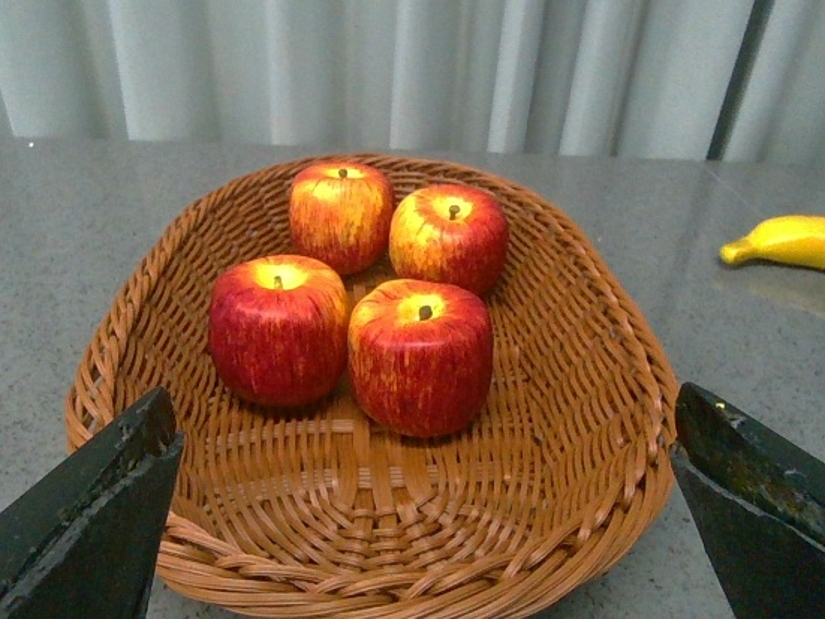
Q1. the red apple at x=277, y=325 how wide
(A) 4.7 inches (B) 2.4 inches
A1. (B) 2.4 inches

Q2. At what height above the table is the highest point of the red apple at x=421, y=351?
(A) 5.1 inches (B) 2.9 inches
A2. (B) 2.9 inches

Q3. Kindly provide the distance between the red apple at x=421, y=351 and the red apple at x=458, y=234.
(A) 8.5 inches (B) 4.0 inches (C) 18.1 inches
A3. (B) 4.0 inches

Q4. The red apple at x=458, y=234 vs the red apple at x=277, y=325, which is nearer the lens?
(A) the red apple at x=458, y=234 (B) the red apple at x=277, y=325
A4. (B) the red apple at x=277, y=325

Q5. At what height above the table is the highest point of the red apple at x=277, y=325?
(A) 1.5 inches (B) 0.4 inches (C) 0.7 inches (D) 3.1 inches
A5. (D) 3.1 inches

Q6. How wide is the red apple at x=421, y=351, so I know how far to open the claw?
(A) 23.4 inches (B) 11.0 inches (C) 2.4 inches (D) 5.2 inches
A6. (C) 2.4 inches

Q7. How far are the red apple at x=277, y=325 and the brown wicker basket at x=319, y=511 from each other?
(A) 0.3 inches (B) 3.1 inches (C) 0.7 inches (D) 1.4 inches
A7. (B) 3.1 inches

